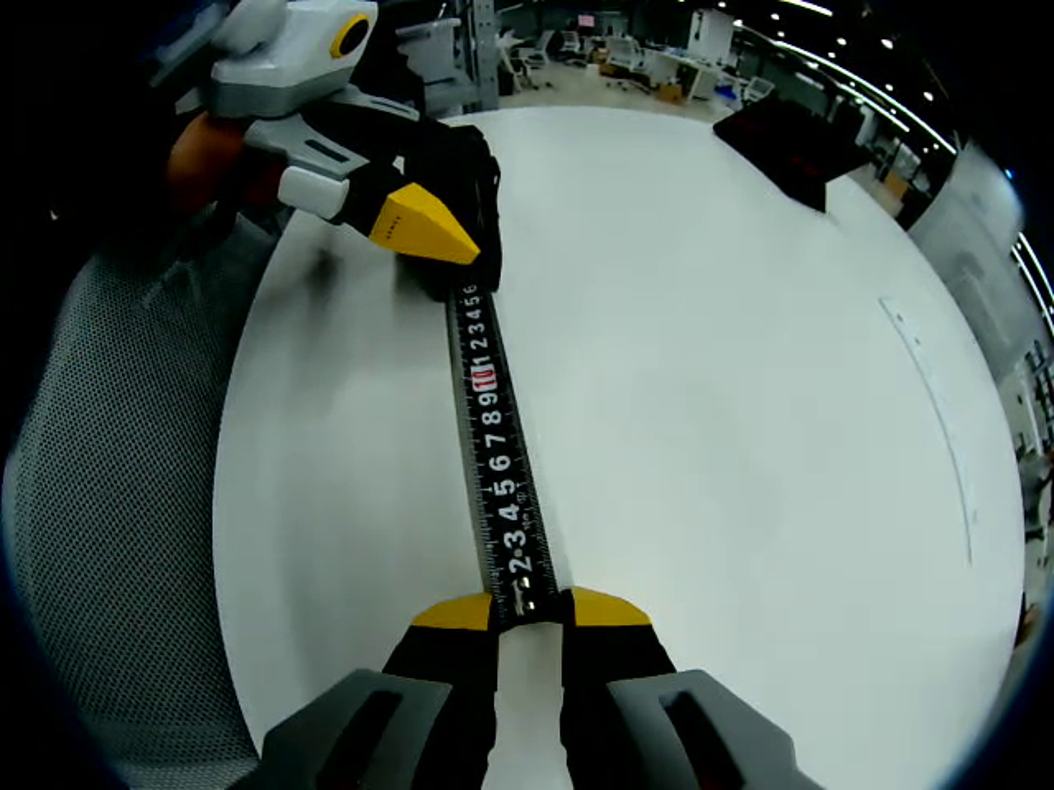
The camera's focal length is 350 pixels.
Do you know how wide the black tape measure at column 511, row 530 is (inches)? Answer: Approximately 0.9 inches.
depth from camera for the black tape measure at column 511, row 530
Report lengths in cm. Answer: Approximately 11.4 centimetres.
